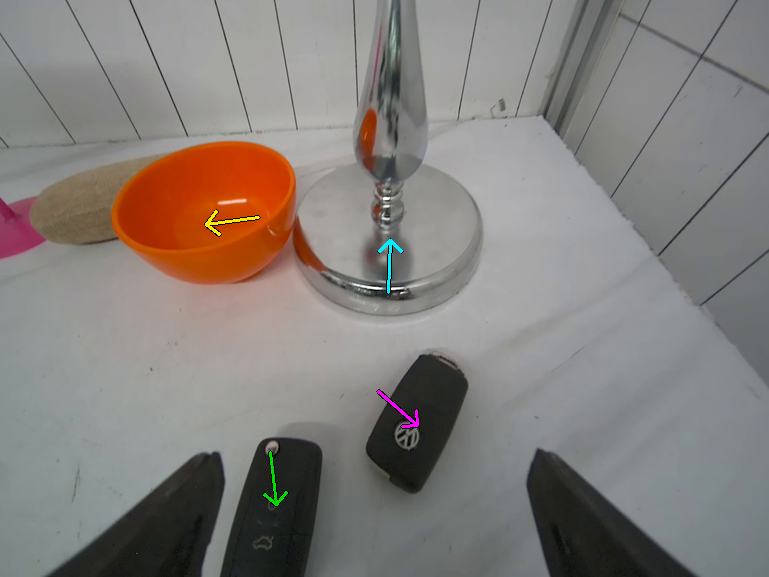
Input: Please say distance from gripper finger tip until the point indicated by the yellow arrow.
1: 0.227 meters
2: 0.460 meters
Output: 1
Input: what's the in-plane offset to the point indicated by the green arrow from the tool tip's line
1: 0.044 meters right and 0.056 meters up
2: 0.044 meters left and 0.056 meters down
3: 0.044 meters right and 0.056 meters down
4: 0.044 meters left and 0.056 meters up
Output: 2
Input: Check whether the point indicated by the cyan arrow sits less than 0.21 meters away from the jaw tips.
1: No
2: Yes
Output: 2
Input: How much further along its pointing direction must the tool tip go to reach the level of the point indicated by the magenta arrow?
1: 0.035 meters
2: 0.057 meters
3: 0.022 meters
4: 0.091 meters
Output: 2
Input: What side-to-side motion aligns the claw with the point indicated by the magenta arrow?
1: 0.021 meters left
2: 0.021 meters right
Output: 2
